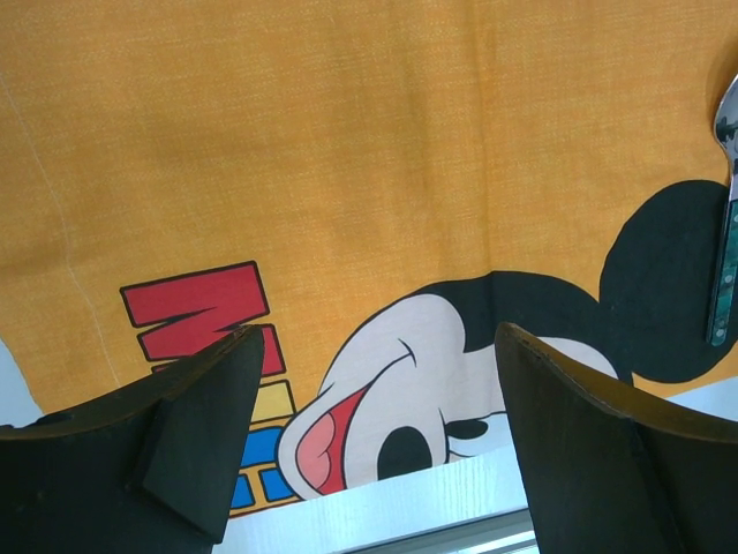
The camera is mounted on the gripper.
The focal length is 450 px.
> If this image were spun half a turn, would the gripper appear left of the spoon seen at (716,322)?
no
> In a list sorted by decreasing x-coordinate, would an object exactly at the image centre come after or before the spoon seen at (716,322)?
after
